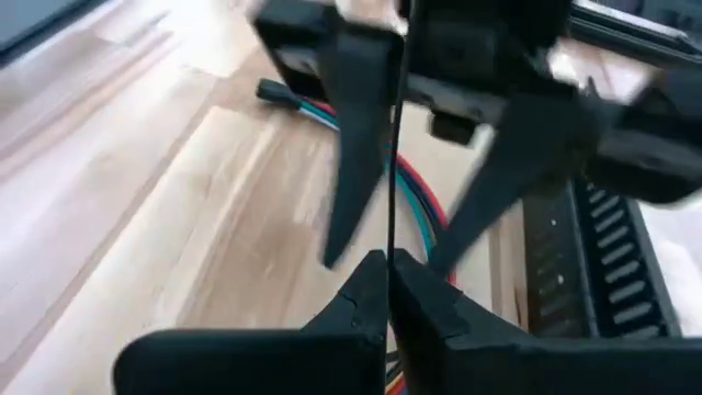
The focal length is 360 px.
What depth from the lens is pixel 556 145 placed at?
11.8cm

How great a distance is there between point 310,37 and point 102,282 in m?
0.155

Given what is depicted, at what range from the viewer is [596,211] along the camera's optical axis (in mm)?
267

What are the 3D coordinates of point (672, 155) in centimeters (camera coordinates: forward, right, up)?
(12.8, 11.7, 1.6)

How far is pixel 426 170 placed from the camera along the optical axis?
28.0 centimetres

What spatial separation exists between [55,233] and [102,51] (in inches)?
6.78

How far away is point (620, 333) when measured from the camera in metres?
0.207

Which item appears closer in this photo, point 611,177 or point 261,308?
point 611,177

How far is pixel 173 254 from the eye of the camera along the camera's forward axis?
7.54 inches

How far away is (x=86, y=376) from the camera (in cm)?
14.8

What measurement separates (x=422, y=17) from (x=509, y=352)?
0.130m

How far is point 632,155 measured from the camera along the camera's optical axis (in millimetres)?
137

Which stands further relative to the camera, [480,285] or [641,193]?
[480,285]

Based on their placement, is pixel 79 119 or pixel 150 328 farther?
pixel 79 119

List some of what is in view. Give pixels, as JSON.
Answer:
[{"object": "ziptie", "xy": [396, 131]}]

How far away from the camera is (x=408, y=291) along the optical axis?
7.9 cm

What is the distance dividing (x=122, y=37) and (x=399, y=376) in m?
0.334

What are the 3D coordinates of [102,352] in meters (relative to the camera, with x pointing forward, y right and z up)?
(0.156, -0.111, -0.068)
